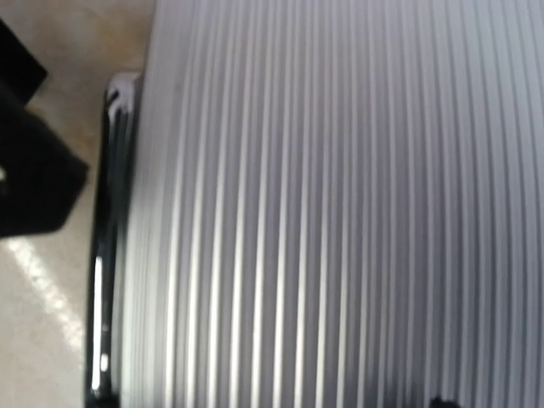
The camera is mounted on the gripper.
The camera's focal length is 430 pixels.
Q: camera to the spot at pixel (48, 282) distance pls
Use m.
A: It's roughly 0.147 m from the lens.
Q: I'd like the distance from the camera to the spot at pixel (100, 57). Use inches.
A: Estimated at 6.3 in.
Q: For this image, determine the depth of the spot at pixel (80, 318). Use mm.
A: Approximately 146 mm.
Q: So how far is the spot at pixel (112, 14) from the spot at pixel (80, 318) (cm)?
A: Best guess: 12.0 cm.
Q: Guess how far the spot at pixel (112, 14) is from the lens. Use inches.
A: 6.4 in.
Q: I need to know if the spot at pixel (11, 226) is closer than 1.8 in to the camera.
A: nope
